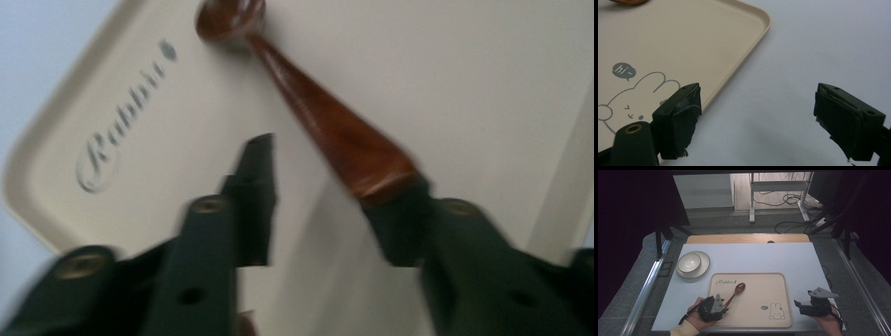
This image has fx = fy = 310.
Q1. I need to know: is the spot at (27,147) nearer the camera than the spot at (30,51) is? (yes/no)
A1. Yes

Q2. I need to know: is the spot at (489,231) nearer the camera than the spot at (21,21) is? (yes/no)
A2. Yes

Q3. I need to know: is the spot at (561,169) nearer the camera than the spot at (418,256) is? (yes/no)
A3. No

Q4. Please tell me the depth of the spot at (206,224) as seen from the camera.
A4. 7 cm

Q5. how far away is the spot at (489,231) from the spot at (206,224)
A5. 6 cm

